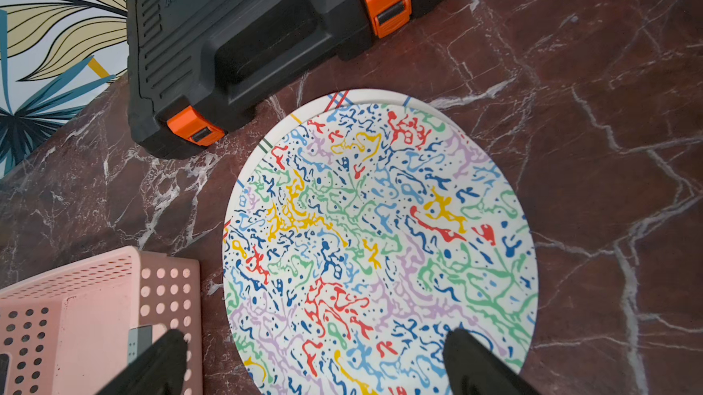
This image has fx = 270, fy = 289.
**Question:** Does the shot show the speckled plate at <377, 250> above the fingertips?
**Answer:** yes

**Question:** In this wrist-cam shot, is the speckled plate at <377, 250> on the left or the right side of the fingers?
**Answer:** right

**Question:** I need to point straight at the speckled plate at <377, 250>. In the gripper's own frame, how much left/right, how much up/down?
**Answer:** right: 51 millimeters, then down: 54 millimeters

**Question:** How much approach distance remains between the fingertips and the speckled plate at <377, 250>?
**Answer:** approx. 116 millimeters

